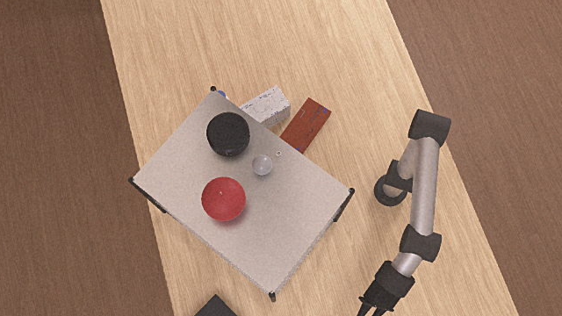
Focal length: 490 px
**If you measured straight from the spot at column 390, row 150 to the can at column 228, row 134 with a ruler, what would you get in metres?**
Around 0.52 m

**If I'm looking through this camera, how far away is the can at column 228, row 134 in metres?**
Around 0.96 m

**Is the spot at column 341, row 188 nearer to the point the photo was taken from than the spot at column 484, row 11? Reply YES or NO.**
YES

**How much further from the camera does the spot at column 257, row 116 appear to be than the ball at column 262, row 164 in metres?**
Around 0.32 m

**Camera distance of the spot at column 512, row 109 in metres?**
Around 2.22 m

**How much distance lies between the ball at column 262, row 164 and the spot at column 341, row 188, point to point in metres?**
Around 0.16 m

